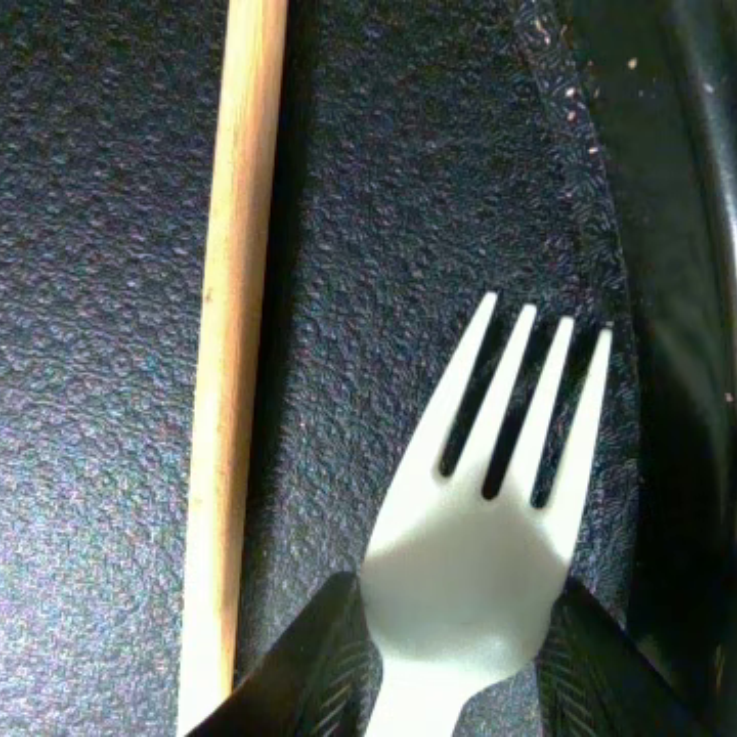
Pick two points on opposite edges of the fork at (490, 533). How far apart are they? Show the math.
True span ~ 2.6 cm
Edges: (385, 498), (569, 560)
Span in pixels = sqrt((569 - 385)**2 + (560 - 498)**2) = 194 px
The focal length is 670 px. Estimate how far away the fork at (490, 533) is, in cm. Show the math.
Distance = focal length * true span / span in pixels = 670 * 2.6 / 194 = 9.0 cm
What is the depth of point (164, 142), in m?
0.09
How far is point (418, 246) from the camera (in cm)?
8.9
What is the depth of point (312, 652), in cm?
6.9
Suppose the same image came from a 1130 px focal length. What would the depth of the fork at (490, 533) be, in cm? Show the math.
Distance = focal length * true span / span in pixels = 1130 * 2.6 / 194 = 15.1 cm
